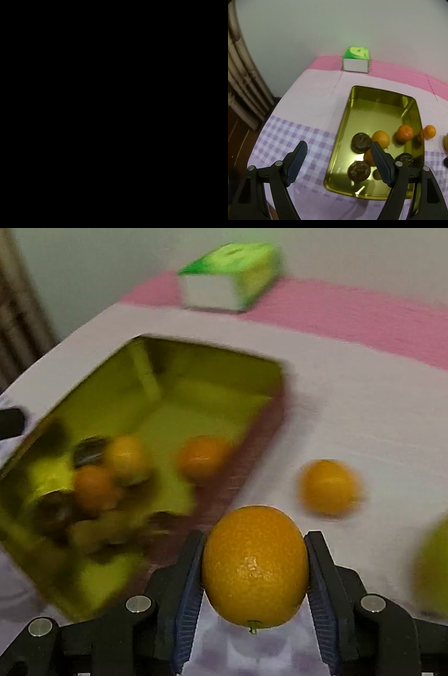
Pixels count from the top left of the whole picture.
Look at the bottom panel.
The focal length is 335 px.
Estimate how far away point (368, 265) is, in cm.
38.6
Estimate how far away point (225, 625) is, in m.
0.183
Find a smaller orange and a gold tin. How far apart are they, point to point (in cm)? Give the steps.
Smaller orange: at (329, 487), depth ≈ 20.5 cm
Gold tin: at (170, 369), depth ≈ 33.1 cm
Gap in the image plane ≈ 17.3 cm
Depth gap = 33.1 - 20.5 = 12.6 cm
Straight-line distance = sqrt(gap in the image plane^2 + depth gap^2) = sqrt(17.3^2 + 12.6^2) = 21.4 cm
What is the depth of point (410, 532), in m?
0.205
